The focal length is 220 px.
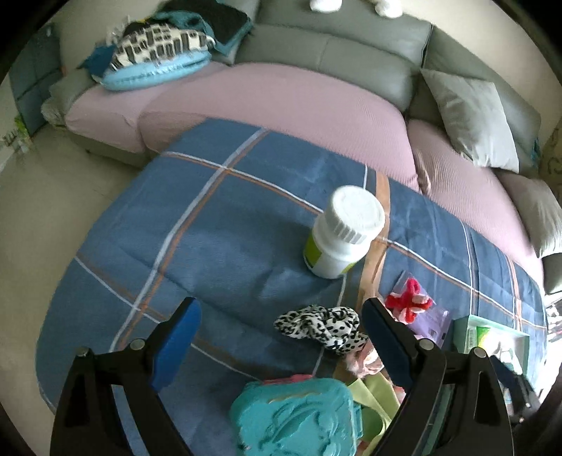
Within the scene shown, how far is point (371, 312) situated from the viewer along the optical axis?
0.311 feet

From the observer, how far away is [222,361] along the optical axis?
17.6 centimetres

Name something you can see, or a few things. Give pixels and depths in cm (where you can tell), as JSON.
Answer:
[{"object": "floor", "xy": [53, 210]}, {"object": "leopard scrunchie", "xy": [320, 326], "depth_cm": 15.3}, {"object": "pink-covered sofa", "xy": [281, 109], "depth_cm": 42.4}, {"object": "white pill bottle", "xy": [344, 235], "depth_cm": 16.3}, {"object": "red clip", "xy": [407, 298], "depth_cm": 18.5}, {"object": "teal packet", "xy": [295, 417], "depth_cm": 9.7}]

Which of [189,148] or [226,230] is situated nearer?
[226,230]

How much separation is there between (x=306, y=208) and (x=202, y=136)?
226 mm

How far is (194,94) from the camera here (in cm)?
45.5

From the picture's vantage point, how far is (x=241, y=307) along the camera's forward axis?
0.205 metres

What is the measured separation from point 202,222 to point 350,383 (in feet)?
0.756

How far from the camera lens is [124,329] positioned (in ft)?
0.551

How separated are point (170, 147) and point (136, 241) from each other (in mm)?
184

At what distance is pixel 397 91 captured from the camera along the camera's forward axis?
1.951 ft

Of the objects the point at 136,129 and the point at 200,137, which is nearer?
the point at 200,137

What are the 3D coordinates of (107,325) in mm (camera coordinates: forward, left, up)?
(164, 185, -91)

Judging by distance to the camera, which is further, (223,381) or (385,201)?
(385,201)

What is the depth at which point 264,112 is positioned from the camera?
411 mm

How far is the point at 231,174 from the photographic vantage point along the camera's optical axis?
0.915 ft

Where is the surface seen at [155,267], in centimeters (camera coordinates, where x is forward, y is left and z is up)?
(20.6, 13.5, -2.9)

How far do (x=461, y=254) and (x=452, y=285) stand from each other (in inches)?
2.91
